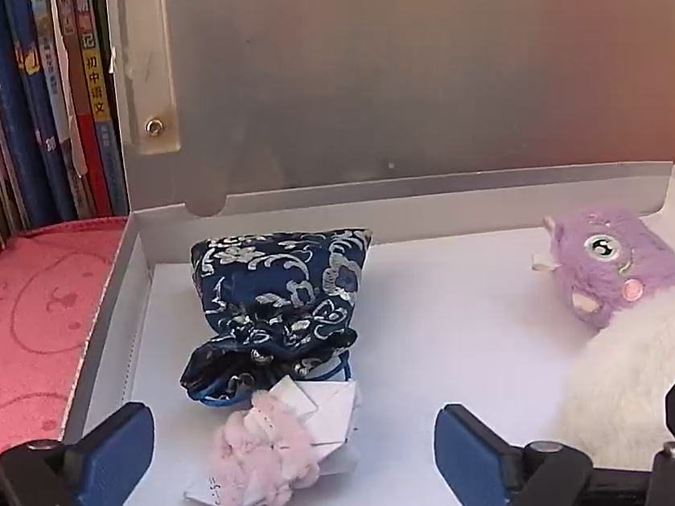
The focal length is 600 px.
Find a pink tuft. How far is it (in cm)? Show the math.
Pixel: (261, 461)
Endpoints: (212, 493), (304, 424)
Apparent size = sqrt((304 - 212)^2 + (493 - 424)^2) = 115 px
Physical size ≈ 3.5 cm
Depth = focal length * physical size / apparent size = 600 * 3.5 / 115 = 18.3 cm
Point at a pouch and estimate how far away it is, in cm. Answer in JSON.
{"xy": [278, 292], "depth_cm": 21.5}
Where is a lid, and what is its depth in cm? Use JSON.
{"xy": [393, 10], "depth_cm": 27.7}
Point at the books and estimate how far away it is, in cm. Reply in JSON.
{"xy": [40, 10], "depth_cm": 27.0}
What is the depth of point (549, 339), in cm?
22.7
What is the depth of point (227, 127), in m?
0.29
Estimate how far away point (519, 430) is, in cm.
19.2
